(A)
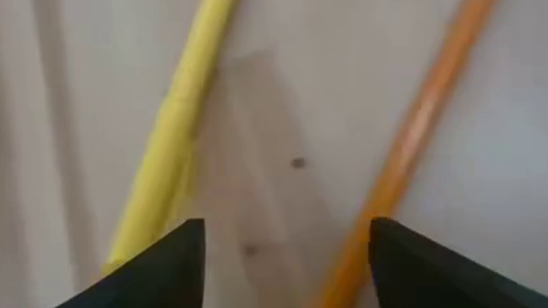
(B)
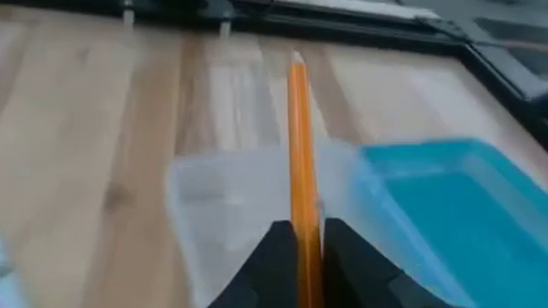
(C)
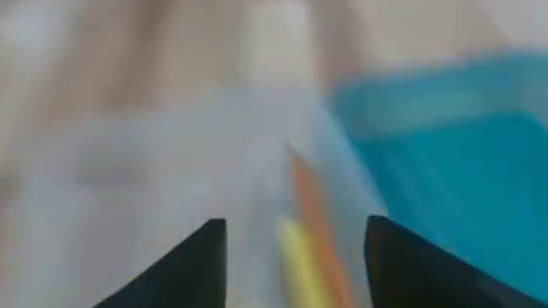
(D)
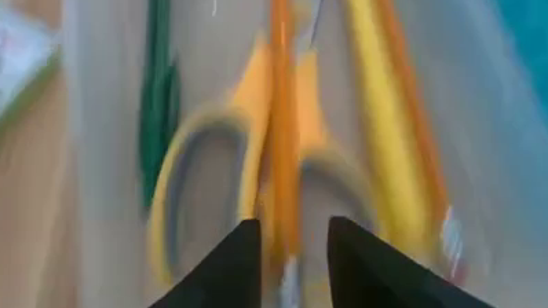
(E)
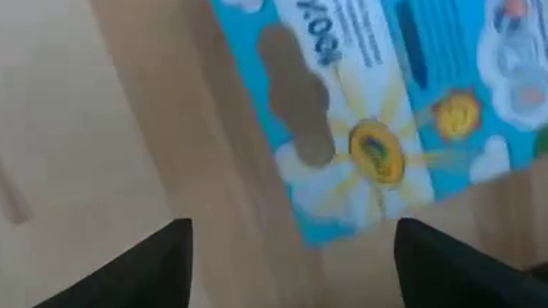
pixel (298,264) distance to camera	16 centimeters
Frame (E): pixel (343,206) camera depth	11 centimeters
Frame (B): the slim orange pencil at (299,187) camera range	11 centimeters
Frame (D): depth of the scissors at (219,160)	16 centimeters
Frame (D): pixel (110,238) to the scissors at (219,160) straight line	5 centimeters
